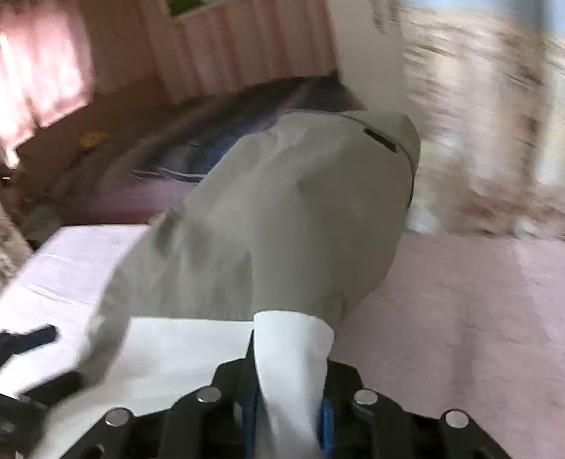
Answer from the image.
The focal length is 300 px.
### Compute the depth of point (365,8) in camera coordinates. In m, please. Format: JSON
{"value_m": 1.73}

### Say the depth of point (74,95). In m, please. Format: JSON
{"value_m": 2.26}

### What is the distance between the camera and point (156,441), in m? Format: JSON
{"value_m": 0.06}

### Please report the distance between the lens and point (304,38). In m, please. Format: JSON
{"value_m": 2.53}

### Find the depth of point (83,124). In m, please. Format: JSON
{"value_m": 2.34}

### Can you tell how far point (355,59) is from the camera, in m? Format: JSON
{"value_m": 2.03}

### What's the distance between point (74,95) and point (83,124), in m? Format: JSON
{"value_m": 0.36}

